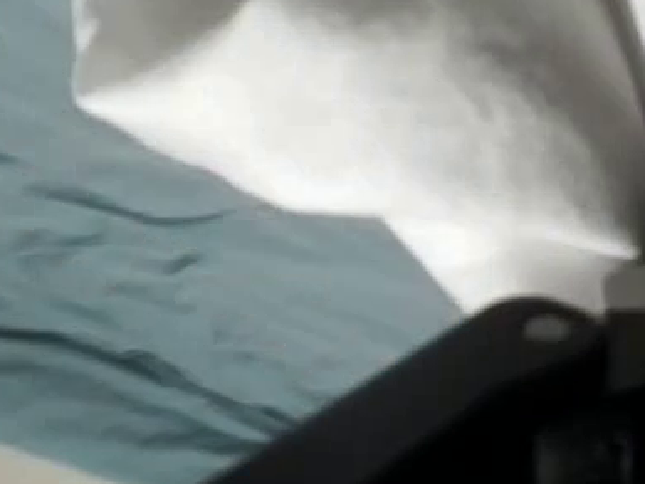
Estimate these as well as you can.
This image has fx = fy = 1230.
Need to know if the surface at 637,325 is further from the camera than the surface at 145,385. Write 1 for yes and 0 for no.
Answer: 0
hey which is further back, the surface at 440,420 or the surface at 99,239
Answer: surface at 99,239
How do the surface at 237,244 and the surface at 456,355 compare, which is closer to the camera?
Answer: surface at 456,355
What's the camera depth reading for the surface at 27,190? Give it in m.
Answer: 1.252
I'd like to know the distance between the surface at 27,190 and the surface at 440,420. Give it in m.
Answer: 1.181
In the actual world, the surface at 145,385 is how far from the surface at 237,244? Give it in m.
Answer: 0.389
